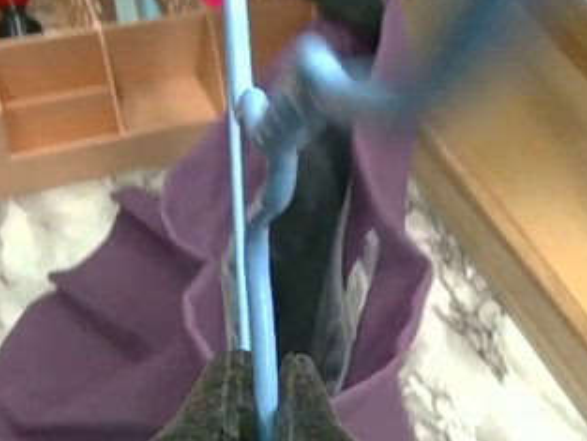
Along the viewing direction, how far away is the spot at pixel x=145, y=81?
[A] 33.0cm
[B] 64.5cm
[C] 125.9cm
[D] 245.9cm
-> B
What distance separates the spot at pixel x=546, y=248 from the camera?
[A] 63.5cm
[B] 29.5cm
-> A
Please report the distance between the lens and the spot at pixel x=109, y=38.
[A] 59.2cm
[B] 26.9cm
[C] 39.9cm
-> A
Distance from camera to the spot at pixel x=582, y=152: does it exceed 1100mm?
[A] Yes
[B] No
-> B
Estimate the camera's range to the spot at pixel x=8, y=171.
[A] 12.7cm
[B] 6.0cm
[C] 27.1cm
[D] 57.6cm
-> D
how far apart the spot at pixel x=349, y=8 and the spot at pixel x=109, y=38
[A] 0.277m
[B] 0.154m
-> A
